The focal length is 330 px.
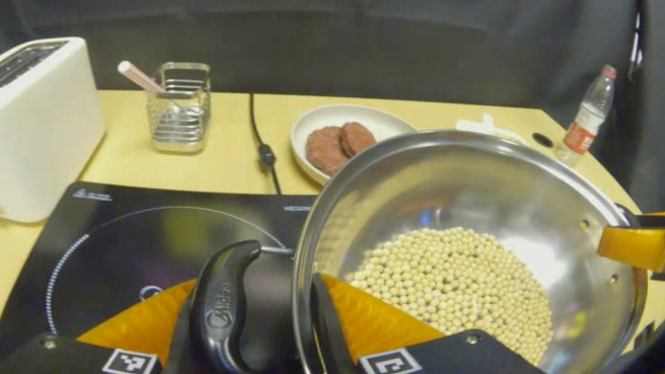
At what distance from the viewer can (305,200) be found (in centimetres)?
31.7

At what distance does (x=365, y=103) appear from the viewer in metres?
0.631

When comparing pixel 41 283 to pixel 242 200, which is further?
pixel 242 200

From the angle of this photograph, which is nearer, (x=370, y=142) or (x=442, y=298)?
(x=442, y=298)

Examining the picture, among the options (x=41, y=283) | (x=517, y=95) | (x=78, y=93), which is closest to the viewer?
(x=41, y=283)

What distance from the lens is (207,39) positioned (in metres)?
0.500

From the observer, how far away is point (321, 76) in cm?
62.4

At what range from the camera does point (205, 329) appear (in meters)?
0.102

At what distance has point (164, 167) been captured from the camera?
0.401 metres

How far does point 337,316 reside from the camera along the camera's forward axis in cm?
11.4

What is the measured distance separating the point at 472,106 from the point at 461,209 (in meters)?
0.520

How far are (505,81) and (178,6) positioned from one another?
0.789 meters

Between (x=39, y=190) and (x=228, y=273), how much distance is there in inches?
11.73

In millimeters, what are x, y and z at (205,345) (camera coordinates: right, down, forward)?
(-40, 67, 97)

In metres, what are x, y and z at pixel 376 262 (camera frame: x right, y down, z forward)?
(0.035, 0.066, 0.242)

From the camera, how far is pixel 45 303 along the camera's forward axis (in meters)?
0.162

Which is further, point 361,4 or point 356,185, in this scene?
point 361,4

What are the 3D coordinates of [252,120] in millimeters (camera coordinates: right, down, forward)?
(-131, -124, 513)

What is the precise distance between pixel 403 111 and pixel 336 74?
16.4 cm

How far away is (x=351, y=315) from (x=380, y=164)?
13.1 cm

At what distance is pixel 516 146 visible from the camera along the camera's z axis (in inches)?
10.20

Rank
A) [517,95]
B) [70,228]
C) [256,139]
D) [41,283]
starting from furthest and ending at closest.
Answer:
[517,95] > [256,139] > [70,228] > [41,283]

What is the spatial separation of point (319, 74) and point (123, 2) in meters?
0.421
